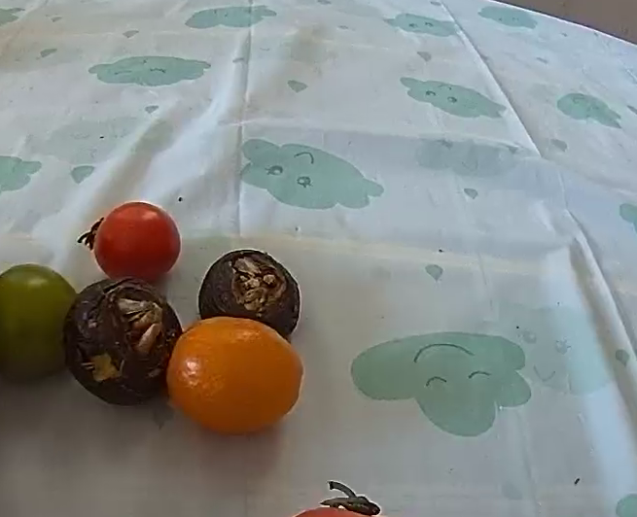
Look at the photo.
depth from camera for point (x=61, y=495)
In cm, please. 16 cm.
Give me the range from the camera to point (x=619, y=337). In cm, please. 24 cm.
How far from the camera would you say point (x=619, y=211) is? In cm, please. 31 cm.
